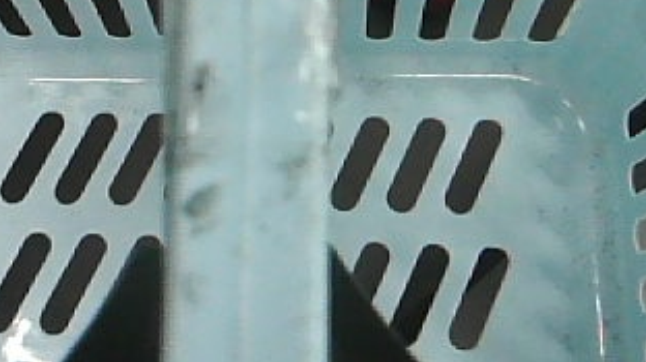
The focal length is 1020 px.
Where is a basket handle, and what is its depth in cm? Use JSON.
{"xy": [251, 19], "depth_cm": 8.7}
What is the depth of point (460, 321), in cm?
31.0
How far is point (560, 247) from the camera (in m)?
0.315
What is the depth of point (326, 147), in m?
0.085
